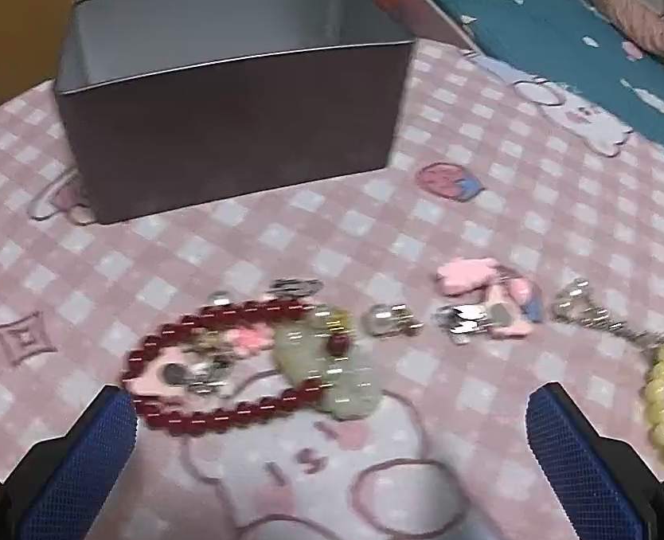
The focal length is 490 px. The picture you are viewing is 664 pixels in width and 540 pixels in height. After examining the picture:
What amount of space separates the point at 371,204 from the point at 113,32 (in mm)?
158

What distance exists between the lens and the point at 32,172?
0.700 feet

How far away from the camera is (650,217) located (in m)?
0.234

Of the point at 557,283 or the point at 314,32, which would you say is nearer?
the point at 557,283

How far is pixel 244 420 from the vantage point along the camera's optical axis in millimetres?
151

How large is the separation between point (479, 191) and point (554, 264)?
0.051 m

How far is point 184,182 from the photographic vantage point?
0.646ft

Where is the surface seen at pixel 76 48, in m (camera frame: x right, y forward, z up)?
(-0.119, 0.190, 0.102)

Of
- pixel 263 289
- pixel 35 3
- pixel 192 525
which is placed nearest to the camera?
pixel 192 525

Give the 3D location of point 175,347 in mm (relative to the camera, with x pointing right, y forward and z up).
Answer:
(-55, 165, -27)

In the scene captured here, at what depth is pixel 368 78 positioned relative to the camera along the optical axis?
0.610 ft

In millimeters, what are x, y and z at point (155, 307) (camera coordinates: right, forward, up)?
(-66, 177, -14)

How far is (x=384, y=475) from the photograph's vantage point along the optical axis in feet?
0.486

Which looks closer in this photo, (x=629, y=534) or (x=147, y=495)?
(x=629, y=534)

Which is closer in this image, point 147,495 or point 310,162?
point 147,495

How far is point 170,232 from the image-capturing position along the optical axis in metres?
0.198

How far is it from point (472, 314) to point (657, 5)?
141.5 centimetres

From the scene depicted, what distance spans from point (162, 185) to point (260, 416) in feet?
0.338

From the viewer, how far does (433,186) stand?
0.751 feet

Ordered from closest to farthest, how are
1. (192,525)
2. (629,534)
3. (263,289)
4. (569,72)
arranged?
(629,534) → (192,525) → (263,289) → (569,72)

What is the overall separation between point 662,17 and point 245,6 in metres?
1.338

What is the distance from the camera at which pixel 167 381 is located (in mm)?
154

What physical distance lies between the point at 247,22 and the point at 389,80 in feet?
0.327
